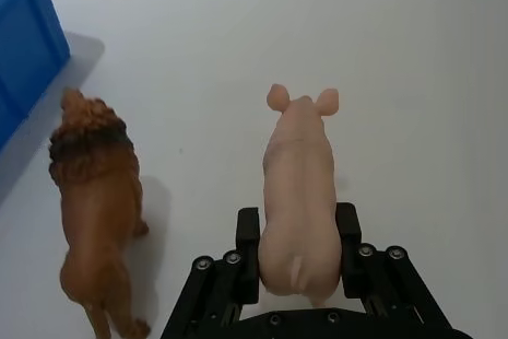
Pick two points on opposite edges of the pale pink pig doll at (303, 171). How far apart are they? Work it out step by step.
True size ≈ 7.9 cm
Edges: (297, 294), (307, 97)
Size in the image = √((307 − 297)² + (294 − 97)²) = 197 px
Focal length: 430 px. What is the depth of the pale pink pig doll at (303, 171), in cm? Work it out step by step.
Depth = focal length × true size ÷ size in the image = 430 × 7.9 ÷ 197 = 17.2 cm
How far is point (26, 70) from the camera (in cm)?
24.2
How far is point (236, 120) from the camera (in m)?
0.258
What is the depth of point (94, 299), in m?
0.143
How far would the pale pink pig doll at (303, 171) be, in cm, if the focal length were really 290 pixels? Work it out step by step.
Depth = focal length × true size ÷ size in the image = 290 × 7.9 ÷ 197 = 11.6 cm
